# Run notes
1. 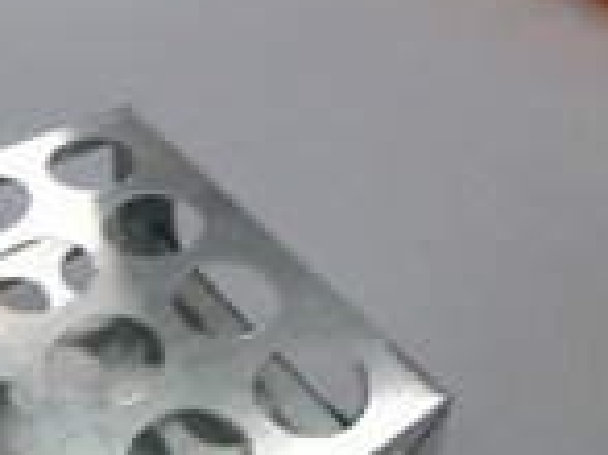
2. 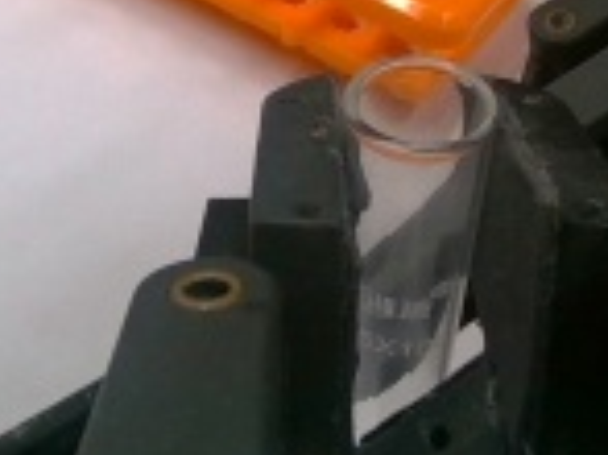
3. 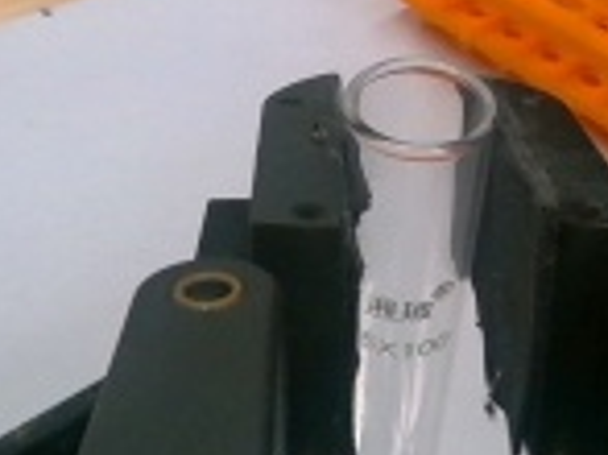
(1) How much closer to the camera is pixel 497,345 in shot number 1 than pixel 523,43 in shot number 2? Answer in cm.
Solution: 9.9 cm
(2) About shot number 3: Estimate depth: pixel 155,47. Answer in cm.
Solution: 40.8 cm
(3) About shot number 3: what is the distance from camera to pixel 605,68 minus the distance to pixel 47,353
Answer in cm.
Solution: 8.3 cm
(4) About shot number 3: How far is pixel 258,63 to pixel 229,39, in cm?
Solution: 2.3 cm
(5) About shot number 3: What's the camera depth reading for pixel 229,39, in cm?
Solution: 42.1 cm
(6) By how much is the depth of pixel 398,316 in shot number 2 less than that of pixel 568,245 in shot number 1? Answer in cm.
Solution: 17.7 cm
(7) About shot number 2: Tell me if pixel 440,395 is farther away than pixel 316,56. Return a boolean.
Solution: False
